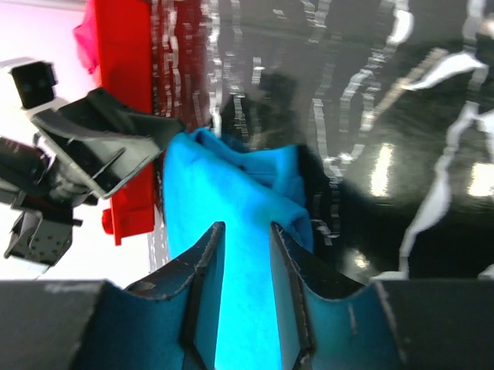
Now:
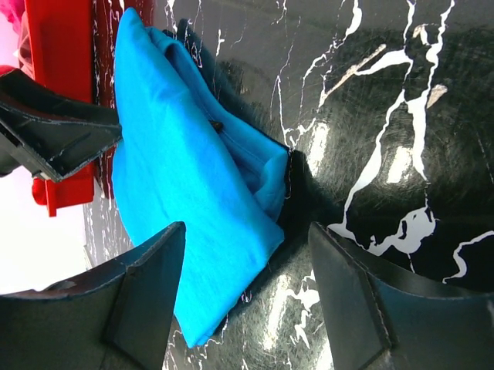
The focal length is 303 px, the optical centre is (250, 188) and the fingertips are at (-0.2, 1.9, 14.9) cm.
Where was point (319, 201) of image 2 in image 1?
[372, 242]
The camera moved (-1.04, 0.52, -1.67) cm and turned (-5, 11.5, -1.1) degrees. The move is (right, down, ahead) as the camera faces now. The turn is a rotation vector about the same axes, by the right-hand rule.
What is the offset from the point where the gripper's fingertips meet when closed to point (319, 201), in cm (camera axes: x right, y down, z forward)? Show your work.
Same point in image 1: (372, 242)
Lens distortion: small
Without the rotation = (372, 242) rotated by (5, -11.5, 1.1) degrees = (304, 214)
Disparity in x = 304 - 319 = -15 px
Pixels from centre = 304 - 250 = 54 px
Depth = (focal length × move right - pixels from centre × move ahead) / disparity = (303 × (-1.04) - 54 × (-1.67)) / (-15) = (-315.12 - (-90.18)) / (-15) = -224.94 / (-15) = 15.0 cm
Right of the camera = (x - centre x) × depth / focal length = (319 - 250) × 15.0 / 303 = 3.4 cm
Down from the camera = (y - centre y) × depth / focal length = (201 - 188) × 15.0 / 303 = 0.6 cm
From the fingertips = (right, down, depth) - fingertips = (3.4, 0.6, 15.0) - (-0.2, 1.9, 14.9) = (3.6, -1.3, 0.1) cm
Would closing now pinch that exact spot? maybe
